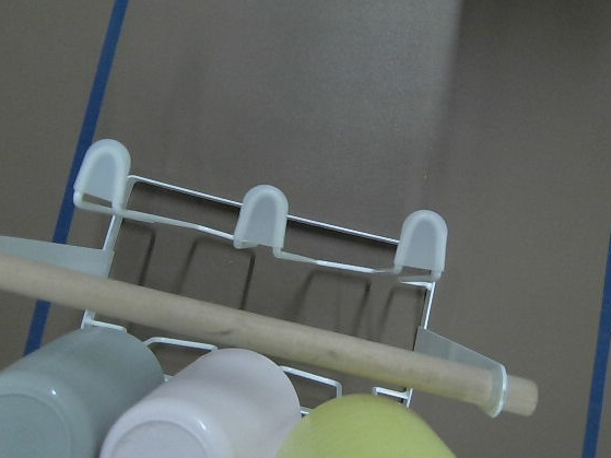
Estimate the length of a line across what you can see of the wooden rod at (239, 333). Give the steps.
Actual span ≈ 1.3 cm
Edge pixels: (237, 345), (245, 311)
Span in pixels = √((245 - 237)² + (345 - 311)²) = 35 px
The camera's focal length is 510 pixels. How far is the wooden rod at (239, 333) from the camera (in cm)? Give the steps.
Depth = focal length · actual span / span in pixels = 510 · 1.3 / 35 = 18.9 cm
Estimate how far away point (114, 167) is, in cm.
20.9
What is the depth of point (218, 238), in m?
0.362
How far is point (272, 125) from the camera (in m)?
0.374
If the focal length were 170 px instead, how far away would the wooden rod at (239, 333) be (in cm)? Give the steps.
Depth = focal length · actual span / span in pixels = 170 · 1.3 / 35 = 6.3 cm
